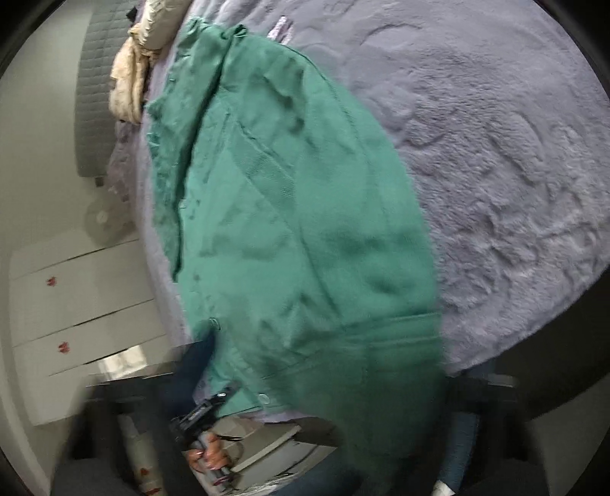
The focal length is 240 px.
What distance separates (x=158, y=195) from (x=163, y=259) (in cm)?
19.6

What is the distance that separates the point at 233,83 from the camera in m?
0.178

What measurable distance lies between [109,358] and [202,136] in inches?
88.83

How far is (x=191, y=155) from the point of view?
0.293 metres

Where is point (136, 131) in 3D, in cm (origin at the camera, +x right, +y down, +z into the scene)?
(-78.0, -60.6, 78.4)

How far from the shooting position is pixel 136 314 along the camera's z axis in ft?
6.001

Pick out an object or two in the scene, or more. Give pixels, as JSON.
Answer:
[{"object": "grey quilted headboard", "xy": [95, 95]}, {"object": "shirt", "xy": [286, 229]}]

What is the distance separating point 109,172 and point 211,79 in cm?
189.6

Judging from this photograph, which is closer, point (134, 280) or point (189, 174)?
point (189, 174)

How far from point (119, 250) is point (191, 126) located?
8.299 ft

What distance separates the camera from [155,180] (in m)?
0.459

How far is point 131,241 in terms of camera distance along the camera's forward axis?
6.989 feet

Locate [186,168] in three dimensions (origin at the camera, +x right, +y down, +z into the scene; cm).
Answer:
(-18.0, -14.3, 31.8)

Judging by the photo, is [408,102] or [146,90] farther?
[146,90]

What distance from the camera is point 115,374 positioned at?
143.0 cm

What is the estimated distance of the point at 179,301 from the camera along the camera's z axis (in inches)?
21.44

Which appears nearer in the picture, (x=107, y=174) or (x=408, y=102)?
(x=408, y=102)

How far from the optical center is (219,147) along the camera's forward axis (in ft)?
0.678
